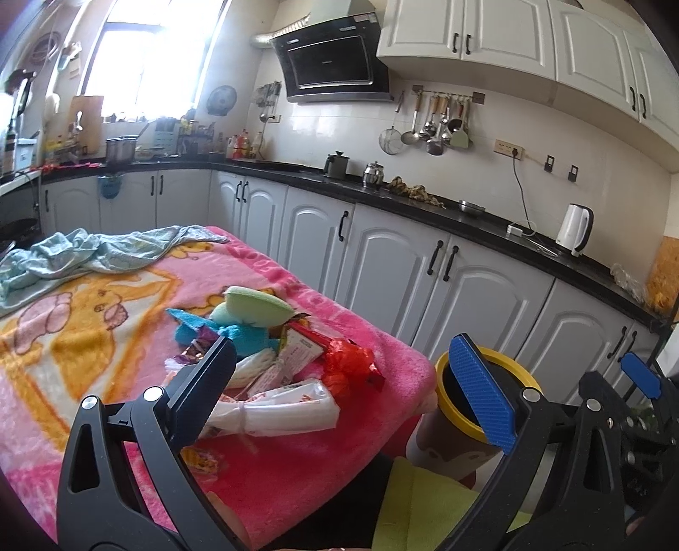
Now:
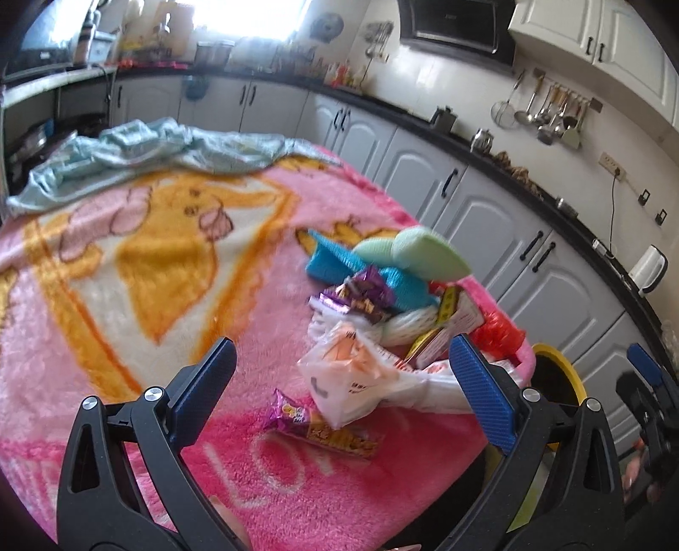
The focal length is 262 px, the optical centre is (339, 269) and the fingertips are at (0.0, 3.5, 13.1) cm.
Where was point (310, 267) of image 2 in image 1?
[177, 337]
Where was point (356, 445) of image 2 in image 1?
[203, 464]
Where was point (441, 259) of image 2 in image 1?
[260, 308]
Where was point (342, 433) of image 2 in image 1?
[189, 453]
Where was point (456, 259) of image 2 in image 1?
[274, 305]
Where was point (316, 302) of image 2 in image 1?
[170, 363]
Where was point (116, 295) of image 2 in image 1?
[53, 374]
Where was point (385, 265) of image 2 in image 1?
[229, 323]
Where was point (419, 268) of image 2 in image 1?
[250, 319]
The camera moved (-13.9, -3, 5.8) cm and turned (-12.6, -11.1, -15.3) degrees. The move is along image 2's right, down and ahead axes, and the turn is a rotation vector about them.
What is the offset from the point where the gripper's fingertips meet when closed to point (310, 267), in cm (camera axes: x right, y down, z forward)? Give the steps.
Match in image 1: (177, 337)
Lens distortion: too large to triangulate
Estimated depth: about 29.4 cm
Right of the camera = (x - centre x) * depth / focal length = (310 - 339) * 29.4 / 262 = -3.3 cm
Down from the camera = (y - centre y) * depth / focal length = (267 - 269) * 29.4 / 262 = -0.2 cm
From the fingertips = (right, down, depth) - fingertips = (-3.3, -0.2, 29.4) - (0.0, 3.5, 13.1) = (-3.3, -3.7, 16.3) cm
Between the fingers? no
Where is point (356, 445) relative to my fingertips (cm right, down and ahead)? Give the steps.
Match in image 1: (203, 464)
Lens distortion: too large to triangulate
Estimated depth: about 16.0 cm
Right of the camera: about 1.2 cm
Down from the camera: about 12.9 cm
From the fingertips = (right, down, depth) - fingertips = (1.2, 12.9, 16.0) - (0.0, 3.5, 13.1) = (1.2, 9.4, 2.9) cm
Between the fingers? no
